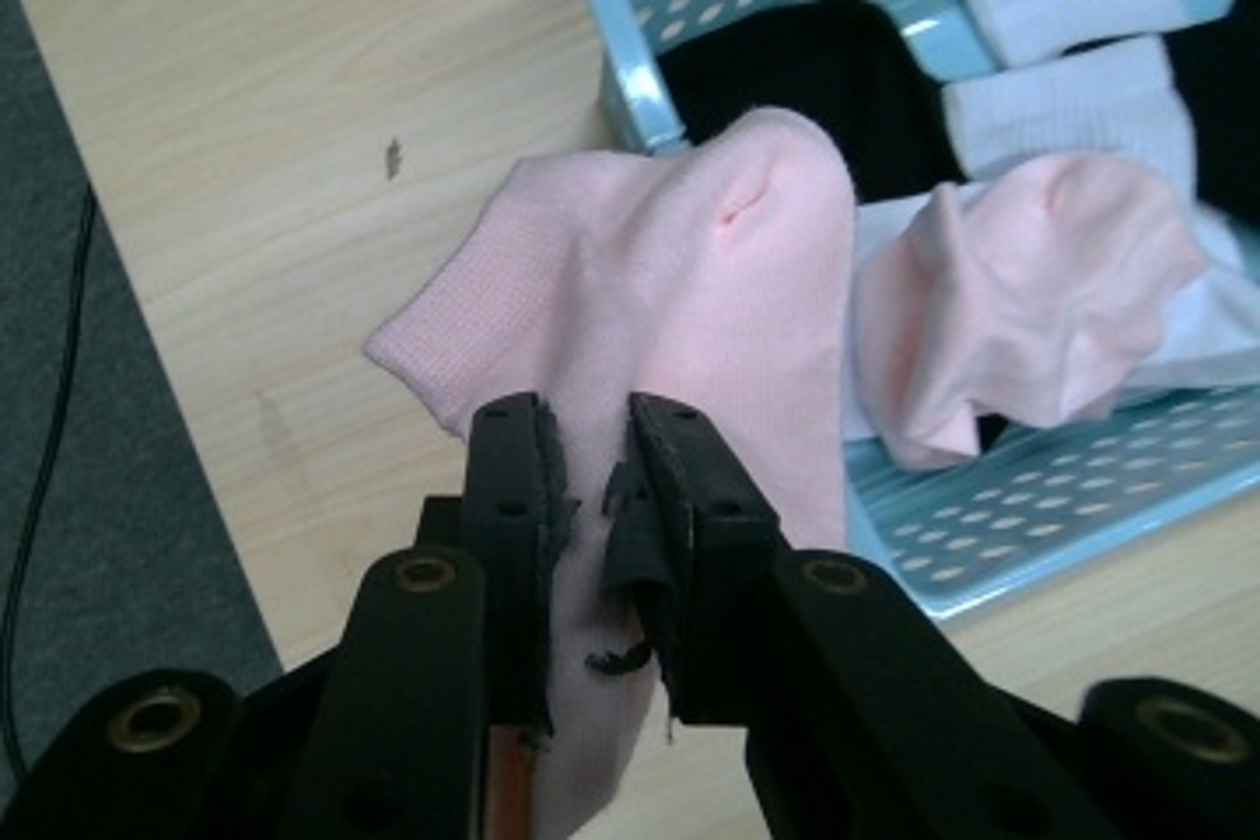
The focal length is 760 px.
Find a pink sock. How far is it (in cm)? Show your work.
Location: (1009, 299)
Endpoints: (987, 191), (1063, 420)
Size in pixels = √((1063 - 987)² + (420 - 191)²) = 241 px
Real size ≈ 8.0 cm
Distance = focal length × real size / size in pixels = 760 × 8.0 / 241 = 25.2 cm
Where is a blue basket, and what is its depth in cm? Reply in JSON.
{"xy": [985, 526], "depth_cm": 22.9}
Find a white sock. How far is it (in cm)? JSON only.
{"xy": [1086, 103], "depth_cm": 26.0}
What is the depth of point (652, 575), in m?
0.082
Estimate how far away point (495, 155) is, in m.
0.291
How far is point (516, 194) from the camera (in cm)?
14.3
